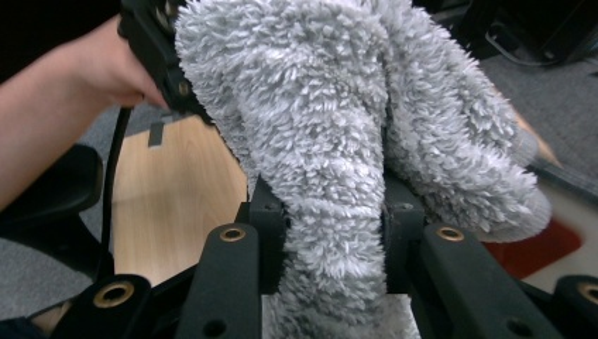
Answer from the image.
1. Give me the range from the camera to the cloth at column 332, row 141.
Somewhere near 7.7 centimetres.
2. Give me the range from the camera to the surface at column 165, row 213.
Somewhere near 41.6 centimetres.
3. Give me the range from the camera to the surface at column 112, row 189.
Somewhere near 41.4 centimetres.
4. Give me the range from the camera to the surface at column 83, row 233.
Somewhere near 43.5 centimetres.
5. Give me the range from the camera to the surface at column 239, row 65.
Somewhere near 7.6 centimetres.
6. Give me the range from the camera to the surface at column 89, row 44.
Somewhere near 23.0 centimetres.
